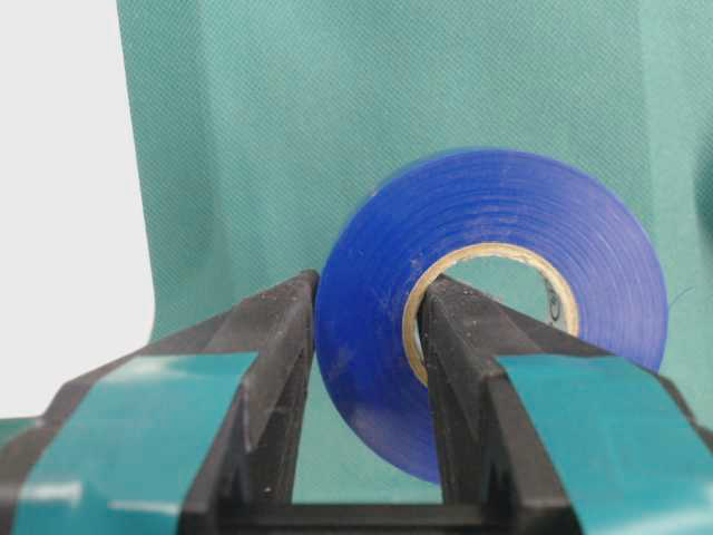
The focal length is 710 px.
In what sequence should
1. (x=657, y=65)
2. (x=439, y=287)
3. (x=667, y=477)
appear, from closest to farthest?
(x=667, y=477) → (x=439, y=287) → (x=657, y=65)

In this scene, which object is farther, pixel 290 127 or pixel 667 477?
pixel 290 127

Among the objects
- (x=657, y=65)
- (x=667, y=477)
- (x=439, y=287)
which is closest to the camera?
(x=667, y=477)

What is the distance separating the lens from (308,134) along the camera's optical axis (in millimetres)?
229

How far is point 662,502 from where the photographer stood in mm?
65

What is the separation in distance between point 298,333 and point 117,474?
6.6cm

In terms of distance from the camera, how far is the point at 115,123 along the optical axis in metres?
0.230

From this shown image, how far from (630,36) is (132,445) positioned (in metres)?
0.206

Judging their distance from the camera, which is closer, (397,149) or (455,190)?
(455,190)

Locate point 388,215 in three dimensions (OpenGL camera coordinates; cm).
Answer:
(0.8, 0.9, -13.7)

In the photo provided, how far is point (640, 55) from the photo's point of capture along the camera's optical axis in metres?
0.222

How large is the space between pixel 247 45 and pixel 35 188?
3.34 inches

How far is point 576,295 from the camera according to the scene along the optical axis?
0.446 ft

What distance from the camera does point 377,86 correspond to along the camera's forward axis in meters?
0.226

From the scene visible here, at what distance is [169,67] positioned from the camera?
0.228 meters

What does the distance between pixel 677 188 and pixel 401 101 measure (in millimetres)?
92

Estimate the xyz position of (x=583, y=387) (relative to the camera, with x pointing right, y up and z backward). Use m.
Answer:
(0.028, -0.015, -0.083)

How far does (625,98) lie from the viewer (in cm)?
22.3

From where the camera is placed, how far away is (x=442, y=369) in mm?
119

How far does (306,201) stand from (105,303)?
7.6 centimetres

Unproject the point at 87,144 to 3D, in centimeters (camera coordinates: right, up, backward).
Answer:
(-8.5, 3.9, -23.2)

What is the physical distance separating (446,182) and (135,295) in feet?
0.333

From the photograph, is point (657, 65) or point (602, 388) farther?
point (657, 65)
